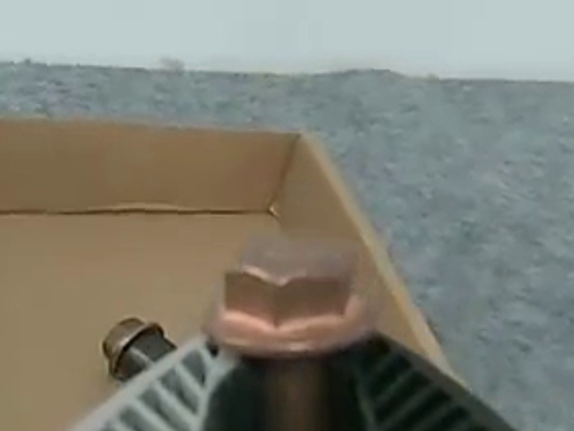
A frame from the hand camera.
Straight-line distance, the bolt @ column 291, row 311 to the point at column 248, row 1: 45 cm.
Looking through the camera, the bolt @ column 291, row 311 is about 11 cm away.
The z-distance from the camera to the point at column 399, row 35 is 58 cm.
Depth comparison of the point at column 356, row 319 and the point at column 560, row 50: the farther is the point at column 560, row 50.
The real-world distance between the point at column 72, row 180 and the point at column 399, row 35 is approximately 27 cm.
